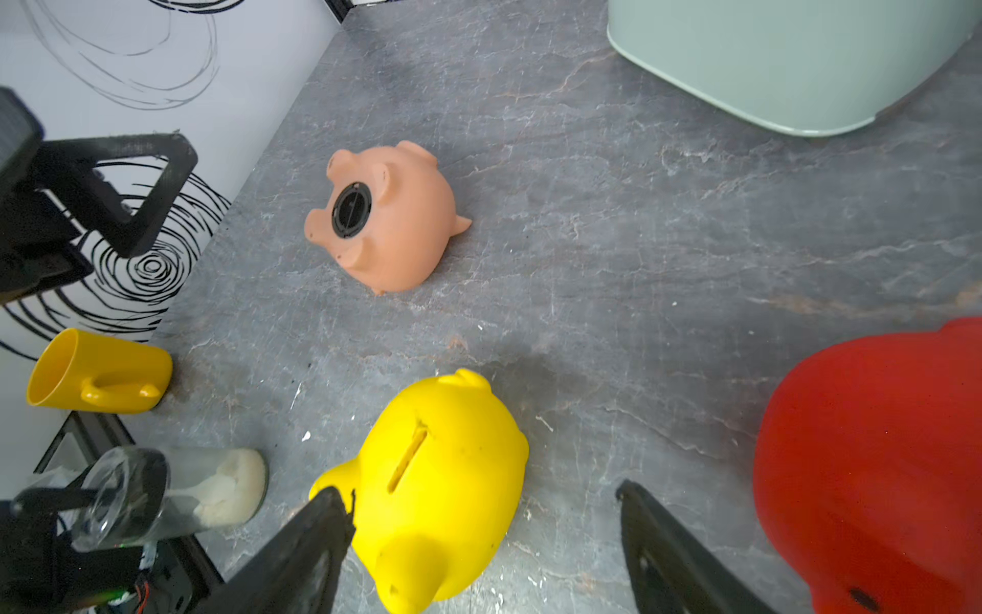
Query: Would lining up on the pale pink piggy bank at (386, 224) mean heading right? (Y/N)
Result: N.
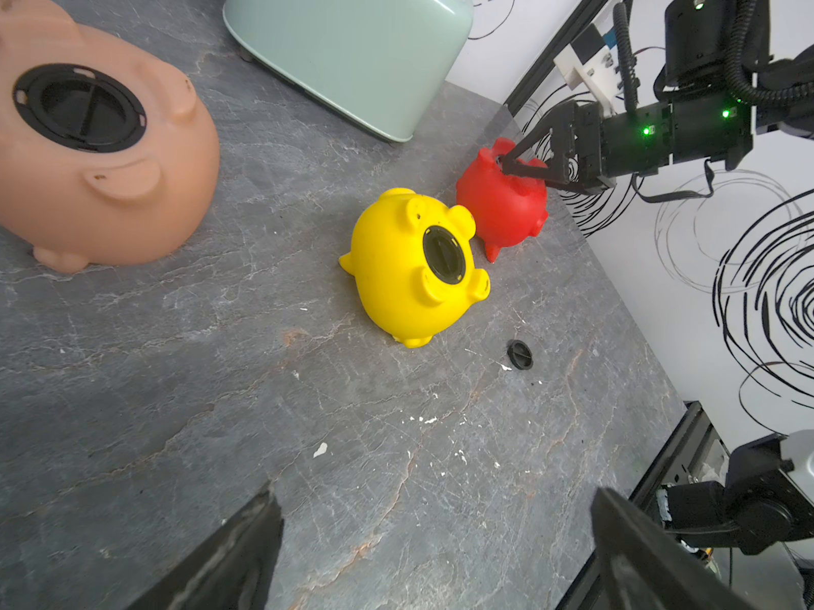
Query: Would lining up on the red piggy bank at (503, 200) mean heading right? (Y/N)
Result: Y.
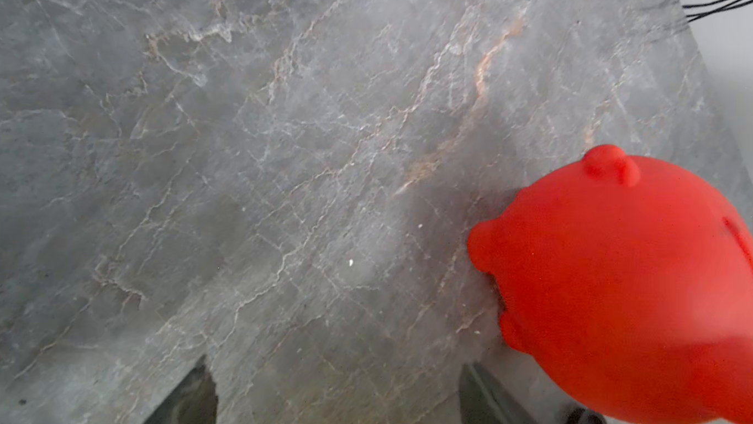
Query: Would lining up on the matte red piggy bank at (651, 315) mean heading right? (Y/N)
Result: Y.
